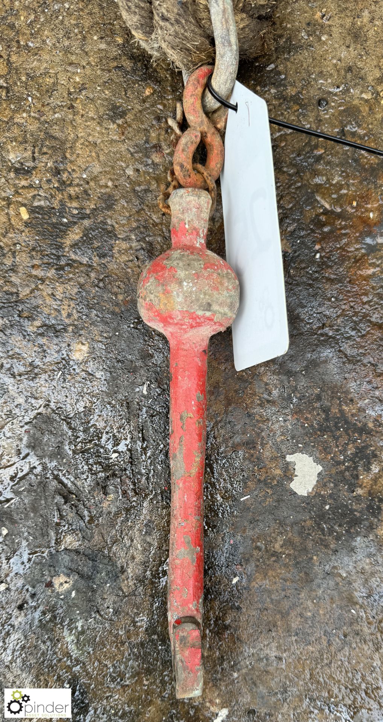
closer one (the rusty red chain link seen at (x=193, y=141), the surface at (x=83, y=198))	the rusty red chain link seen at (x=193, y=141)
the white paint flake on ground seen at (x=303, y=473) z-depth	28.7 centimetres
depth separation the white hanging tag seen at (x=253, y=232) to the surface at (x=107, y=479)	4.6 centimetres
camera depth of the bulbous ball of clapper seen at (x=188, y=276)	23.6 centimetres
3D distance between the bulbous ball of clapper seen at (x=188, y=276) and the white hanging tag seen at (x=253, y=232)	4.1 centimetres
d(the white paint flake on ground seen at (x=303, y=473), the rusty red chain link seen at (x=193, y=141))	18.9 centimetres
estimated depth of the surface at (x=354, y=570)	27.3 centimetres
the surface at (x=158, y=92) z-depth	30.2 centimetres
